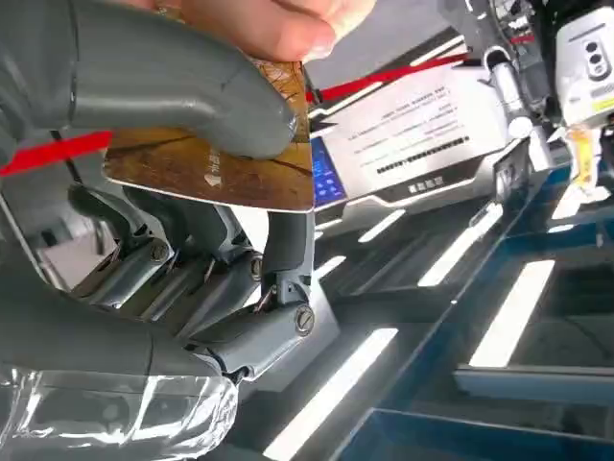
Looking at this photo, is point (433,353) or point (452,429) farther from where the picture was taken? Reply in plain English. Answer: Point (433,353) is the more distant one.
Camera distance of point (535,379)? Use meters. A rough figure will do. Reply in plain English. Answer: Looks like 2.1m.
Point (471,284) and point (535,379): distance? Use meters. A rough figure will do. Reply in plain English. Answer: Looks like 1.1m.
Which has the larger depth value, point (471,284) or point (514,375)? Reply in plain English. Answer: Point (471,284) sits farther back.
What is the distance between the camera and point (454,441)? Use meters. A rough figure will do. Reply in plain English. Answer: Close to 2.1m.
